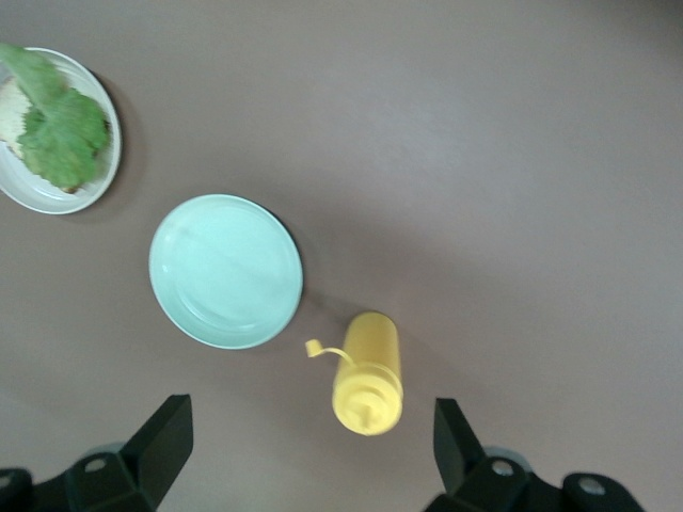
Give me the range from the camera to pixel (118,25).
49.7 centimetres.
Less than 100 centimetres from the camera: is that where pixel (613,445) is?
Yes.
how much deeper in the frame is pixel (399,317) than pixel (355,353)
11.0 centimetres.
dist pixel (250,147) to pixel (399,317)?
28.0 centimetres.
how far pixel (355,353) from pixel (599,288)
30.3 centimetres.
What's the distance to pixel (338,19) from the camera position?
46.4 centimetres.
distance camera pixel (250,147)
50.5 centimetres.
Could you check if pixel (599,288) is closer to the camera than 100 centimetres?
Yes.
